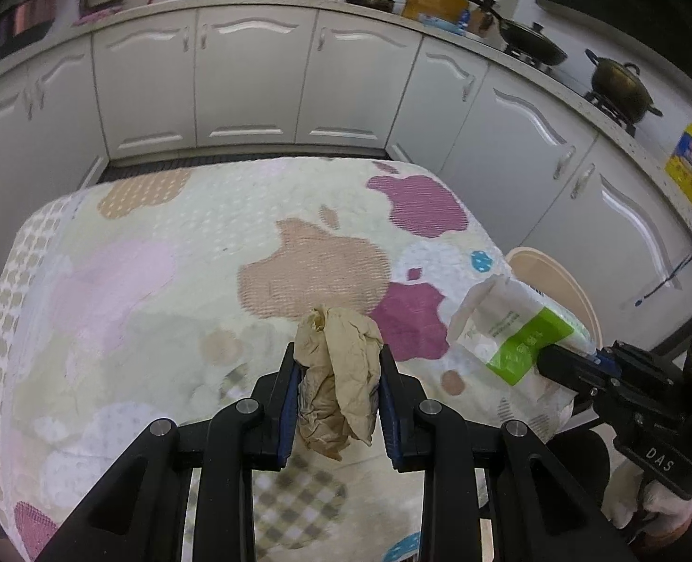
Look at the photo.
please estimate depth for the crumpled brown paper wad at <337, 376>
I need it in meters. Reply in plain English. Measured from the camera, the crumpled brown paper wad at <337, 376> is 0.096 m away.
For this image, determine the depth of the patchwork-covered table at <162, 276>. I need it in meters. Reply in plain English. The scene depth at the patchwork-covered table at <162, 276> is 0.203 m.
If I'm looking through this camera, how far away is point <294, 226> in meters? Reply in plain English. From the look of it, point <294, 226> is 0.266 m from the camera.
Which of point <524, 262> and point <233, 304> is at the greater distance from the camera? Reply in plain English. Of the two, point <524, 262> and point <233, 304>, the farther is point <524, 262>.
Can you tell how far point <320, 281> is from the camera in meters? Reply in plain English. Measured from the camera, point <320, 281> is 0.236 m away.
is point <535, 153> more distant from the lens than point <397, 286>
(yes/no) Yes
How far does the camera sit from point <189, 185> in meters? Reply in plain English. From where the picture was taken, point <189, 185> is about 0.270 m away.
